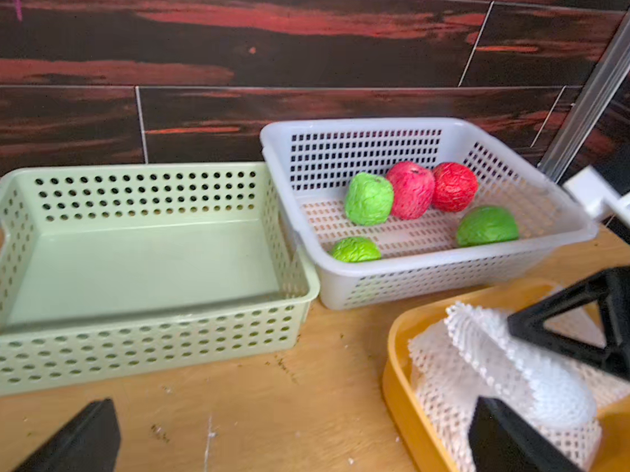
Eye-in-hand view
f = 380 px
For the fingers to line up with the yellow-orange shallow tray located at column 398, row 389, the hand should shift 8.9 cm to the right.
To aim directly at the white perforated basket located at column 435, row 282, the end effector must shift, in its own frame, down.
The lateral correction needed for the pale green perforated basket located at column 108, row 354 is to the left.
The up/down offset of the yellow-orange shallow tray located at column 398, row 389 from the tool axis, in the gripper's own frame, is 17.2 cm down.
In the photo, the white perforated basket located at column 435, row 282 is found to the right of the gripper.
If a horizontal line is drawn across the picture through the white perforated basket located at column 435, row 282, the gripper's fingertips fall below it.
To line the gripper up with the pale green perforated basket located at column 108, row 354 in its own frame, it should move 14.2 cm to the left and 14.7 cm down.
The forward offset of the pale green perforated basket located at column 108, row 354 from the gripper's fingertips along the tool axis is 15.6 cm.
